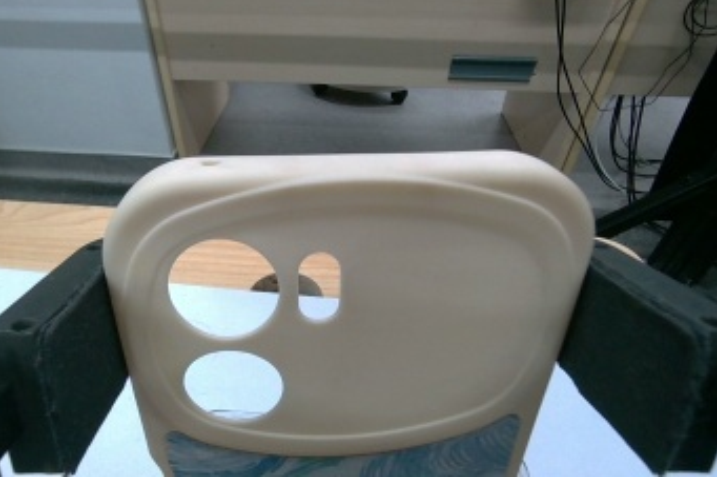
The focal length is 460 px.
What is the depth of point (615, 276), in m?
0.077
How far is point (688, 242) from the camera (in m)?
1.038
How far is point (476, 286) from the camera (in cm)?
7.9
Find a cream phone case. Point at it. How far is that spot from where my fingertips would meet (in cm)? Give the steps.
Where the fingertips would meet: at (335, 250), depth ≈ 11.2 cm
Cream phone case: at (350, 278), depth ≈ 7.8 cm
Ahead = object depth - fingertip depth = 7.8 - 11.2 = -3.4 cm
Right of the fingertips ≈ 0.0 cm
Down from the fingertips ≈ 0.3 cm
Distance = √(ahead² + right² + down²) = √((-3.4)² + 0.0² + 0.3²) = 3.4 cm
